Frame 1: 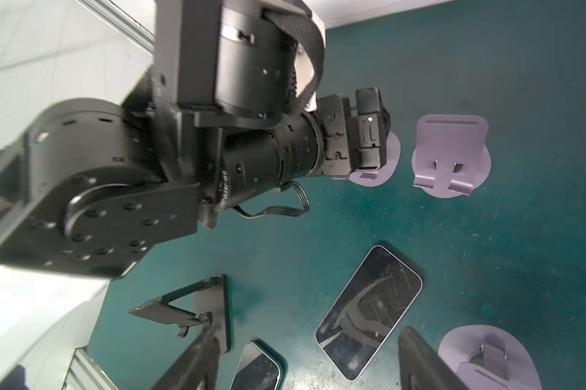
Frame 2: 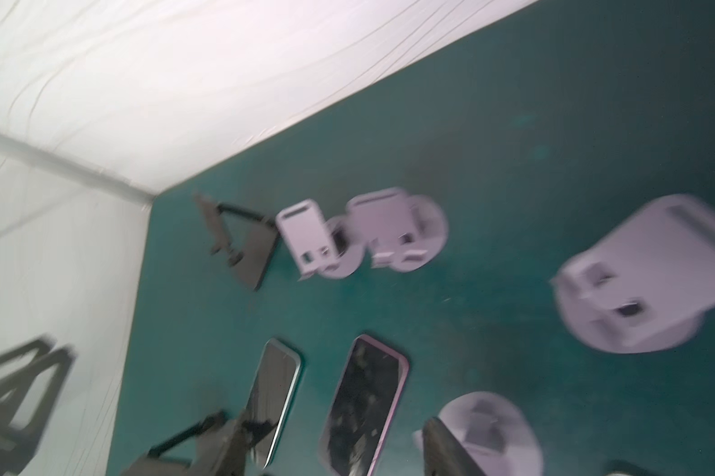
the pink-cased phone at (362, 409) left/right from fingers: right by 3.7 cm
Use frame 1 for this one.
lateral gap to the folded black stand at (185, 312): left by 17.0 cm
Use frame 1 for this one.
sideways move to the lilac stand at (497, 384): right by 12.7 cm
